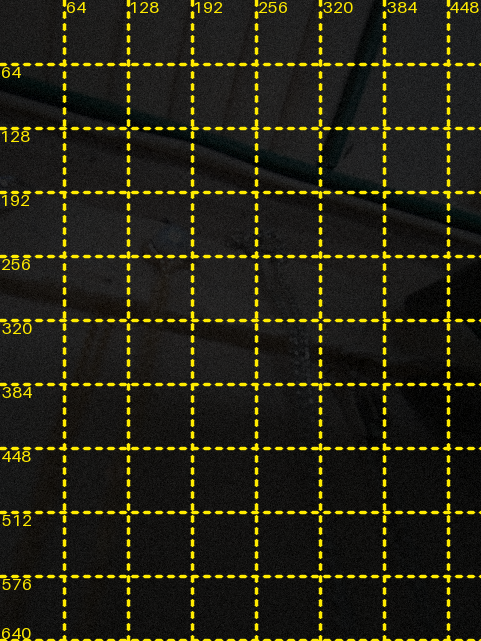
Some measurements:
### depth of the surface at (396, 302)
12.2 cm

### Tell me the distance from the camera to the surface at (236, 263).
11.2 cm

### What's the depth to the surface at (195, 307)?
8.8 cm

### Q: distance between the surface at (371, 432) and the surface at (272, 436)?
2.1 cm

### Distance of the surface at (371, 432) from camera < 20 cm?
Yes

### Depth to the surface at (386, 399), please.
8.7 cm

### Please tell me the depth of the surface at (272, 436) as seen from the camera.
6.8 cm

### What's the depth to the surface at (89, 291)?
8.0 cm

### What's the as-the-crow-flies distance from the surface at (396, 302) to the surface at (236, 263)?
5.4 cm

